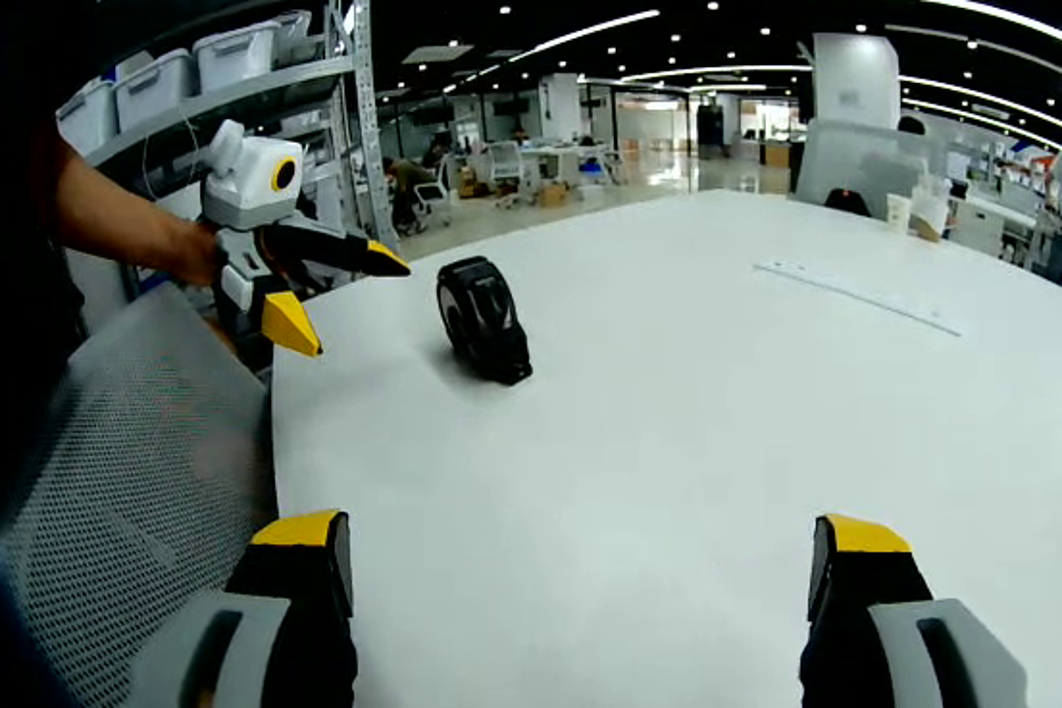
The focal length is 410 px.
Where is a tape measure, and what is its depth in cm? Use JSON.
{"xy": [483, 320], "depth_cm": 29.7}
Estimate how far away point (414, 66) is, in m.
4.198
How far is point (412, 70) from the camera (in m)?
4.314
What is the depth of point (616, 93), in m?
4.857
